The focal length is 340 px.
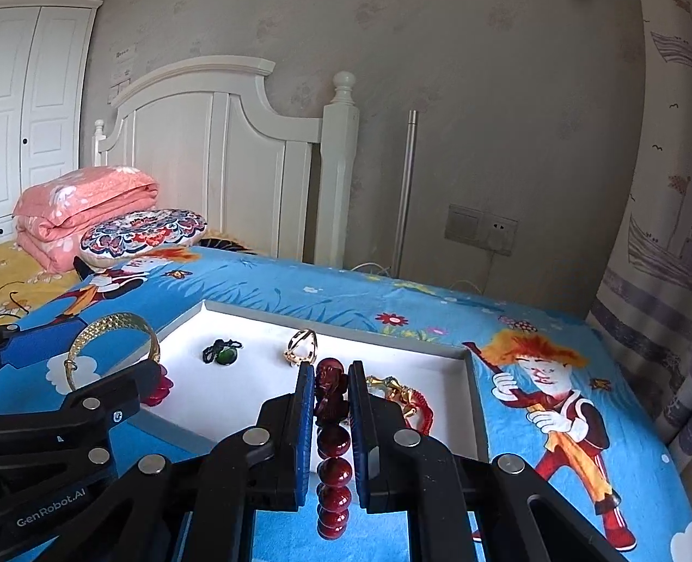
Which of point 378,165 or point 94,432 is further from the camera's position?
point 378,165

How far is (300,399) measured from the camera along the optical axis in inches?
3.54

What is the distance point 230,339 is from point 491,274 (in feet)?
2.232

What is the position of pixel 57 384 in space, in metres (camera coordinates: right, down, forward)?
(-0.279, 0.099, 0.226)

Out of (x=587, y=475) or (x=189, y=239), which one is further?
(x=189, y=239)

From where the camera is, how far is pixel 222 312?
1.171 ft

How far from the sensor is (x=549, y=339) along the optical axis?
41.9 cm

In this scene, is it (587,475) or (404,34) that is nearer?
(587,475)

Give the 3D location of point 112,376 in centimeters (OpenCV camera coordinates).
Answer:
(-9.7, 3.9, 11.1)

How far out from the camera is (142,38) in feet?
3.664

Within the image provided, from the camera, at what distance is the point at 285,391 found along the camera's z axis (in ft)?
0.917

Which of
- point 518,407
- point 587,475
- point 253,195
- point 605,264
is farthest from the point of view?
point 253,195

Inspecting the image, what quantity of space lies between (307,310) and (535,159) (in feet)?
2.123

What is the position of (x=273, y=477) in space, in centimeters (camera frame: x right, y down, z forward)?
(-1.5, 4.2, 6.2)

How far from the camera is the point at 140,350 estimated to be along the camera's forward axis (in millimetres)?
258

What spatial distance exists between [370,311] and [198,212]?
0.923 m

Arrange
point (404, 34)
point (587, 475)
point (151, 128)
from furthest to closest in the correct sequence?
point (151, 128), point (404, 34), point (587, 475)

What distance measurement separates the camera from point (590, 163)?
60.8 centimetres

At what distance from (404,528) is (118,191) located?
1.321 metres

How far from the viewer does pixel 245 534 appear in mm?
45

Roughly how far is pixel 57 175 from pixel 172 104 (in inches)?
50.61

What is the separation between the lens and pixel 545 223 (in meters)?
0.704

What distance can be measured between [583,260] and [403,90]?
2.049 feet
